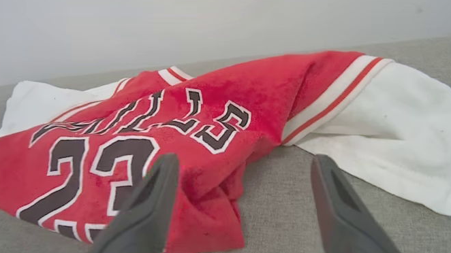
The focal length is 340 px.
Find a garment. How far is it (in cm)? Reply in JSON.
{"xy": [347, 104], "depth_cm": 21.6}
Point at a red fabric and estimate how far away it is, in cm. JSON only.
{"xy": [39, 177], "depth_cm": 21.6}
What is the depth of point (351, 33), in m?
0.523
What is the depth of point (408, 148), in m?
0.208
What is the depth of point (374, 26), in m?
0.510
